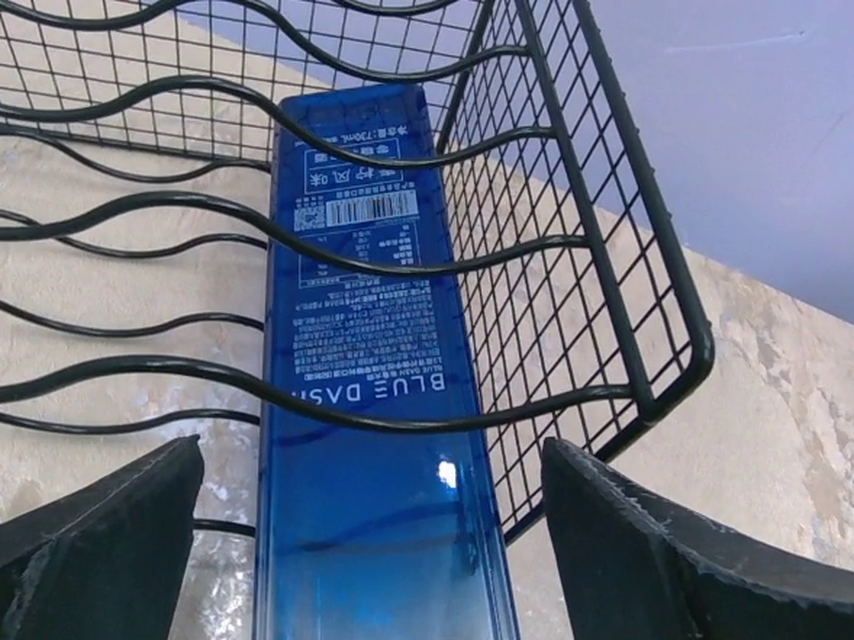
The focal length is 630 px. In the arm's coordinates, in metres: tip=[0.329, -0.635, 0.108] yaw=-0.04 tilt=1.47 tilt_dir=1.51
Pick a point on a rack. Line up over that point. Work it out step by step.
Rack: pixel (63, 73)
Spot straight below the gripper: (364, 472)
Gap right in the picture ≈ -0.150 m
Gap up in the picture ≈ 0.221 m
Picture right, in the arm's axes = (cos(yaw), sin(yaw)) = (cos(-0.04), sin(-0.04)) = (0.999, -0.040)
Picture up, in the arm's axes = (-sin(yaw), cos(yaw)) = (0.040, 0.999)
Move = gap right * picture right + gap up * picture up = -0.150 * (0.999, -0.040) + 0.221 * (0.040, 0.999) = (-0.141, 0.227) m
New position = tip + move = (0.329, -0.635) + (-0.141, 0.227) = (0.188, -0.408) m
Distance to move = sqrt((-0.141)^2 + 0.227^2) = 0.267 m
Already lined up (within 0.02 m)? 0.267 >= 0.02, so no
